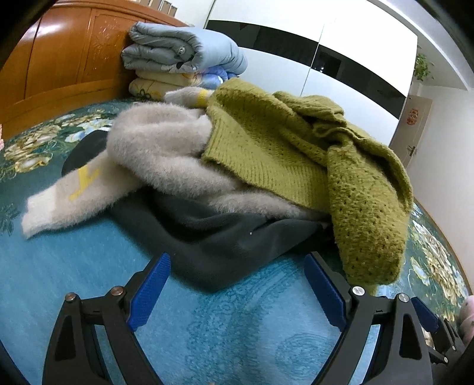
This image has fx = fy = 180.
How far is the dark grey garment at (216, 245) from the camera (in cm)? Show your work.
Actual size ≈ 7.0 cm
Opposite edges: (208, 290), (223, 213)
Size in the image = √((223 − 208)² + (290 − 213)²) = 78 px
Distance from the camera = focal length × actual size / size in the image = 180 × 7.0 / 78 = 16.2 cm
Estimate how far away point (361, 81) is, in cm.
110.7
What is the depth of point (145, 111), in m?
0.154
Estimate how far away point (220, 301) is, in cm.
13.7
